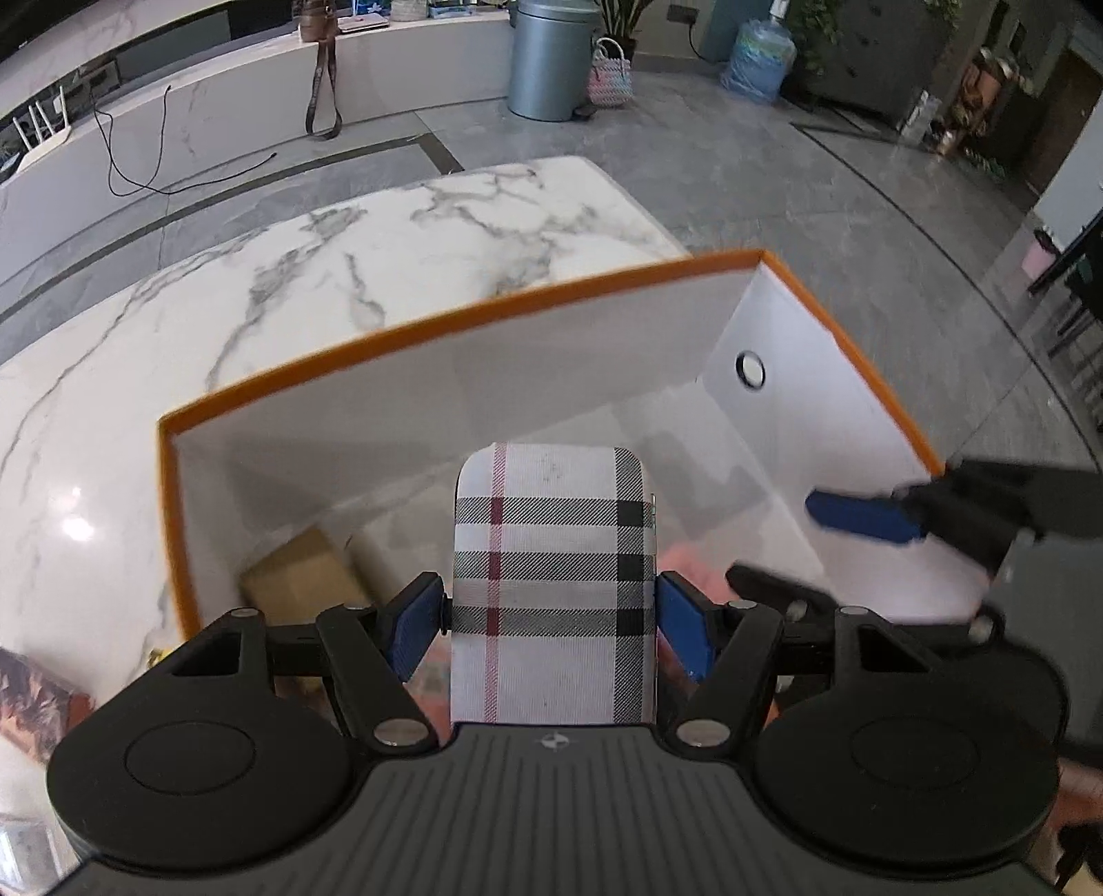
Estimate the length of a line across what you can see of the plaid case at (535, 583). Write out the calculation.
Real span ≈ 5.6 cm
Endpoints: (453, 583), (653, 583)
Span in pixels = 653 − 453 = 200 px
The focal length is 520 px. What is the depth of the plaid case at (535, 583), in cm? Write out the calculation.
Distance from the camera = focal length × real span / span in pixels = 520 × 5.6 / 200 = 14.6 cm
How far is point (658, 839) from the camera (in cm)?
4.2
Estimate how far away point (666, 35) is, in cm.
163.5
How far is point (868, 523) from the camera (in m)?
0.173
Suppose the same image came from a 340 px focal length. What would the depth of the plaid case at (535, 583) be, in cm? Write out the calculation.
Distance from the camera = focal length × real span / span in pixels = 340 × 5.6 / 200 = 9.5 cm
